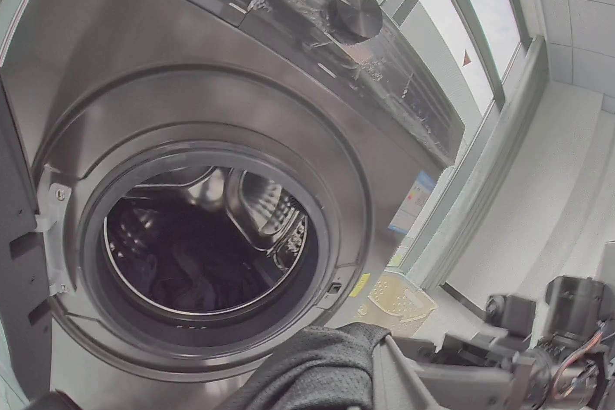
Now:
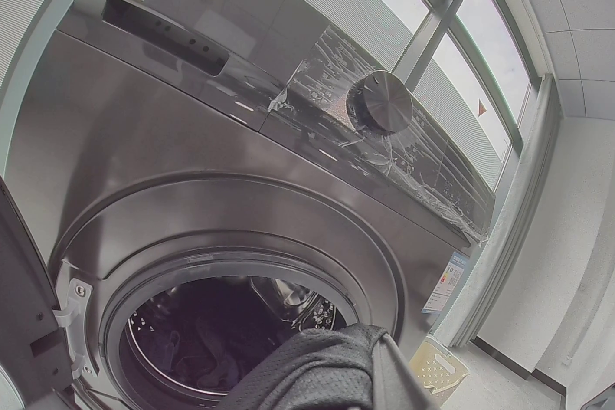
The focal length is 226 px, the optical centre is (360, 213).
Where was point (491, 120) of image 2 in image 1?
[475, 72]
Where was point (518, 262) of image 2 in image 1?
[490, 215]
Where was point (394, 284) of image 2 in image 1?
[362, 193]
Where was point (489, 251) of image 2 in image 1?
[463, 200]
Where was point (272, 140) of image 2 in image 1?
[250, 36]
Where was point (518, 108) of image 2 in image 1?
[504, 65]
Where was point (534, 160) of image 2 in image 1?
[515, 117]
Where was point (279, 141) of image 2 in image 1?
[257, 37]
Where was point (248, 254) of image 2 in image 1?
[222, 145]
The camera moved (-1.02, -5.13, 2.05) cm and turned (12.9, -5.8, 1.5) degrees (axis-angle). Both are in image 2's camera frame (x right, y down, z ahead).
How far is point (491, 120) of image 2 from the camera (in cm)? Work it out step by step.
In image 1: (475, 72)
Lens distortion: too large to triangulate
Estimated depth ≈ 161.6 cm
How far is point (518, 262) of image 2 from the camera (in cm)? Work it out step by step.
In image 1: (490, 215)
Lens distortion: too large to triangulate
Estimated depth ≈ 199.2 cm
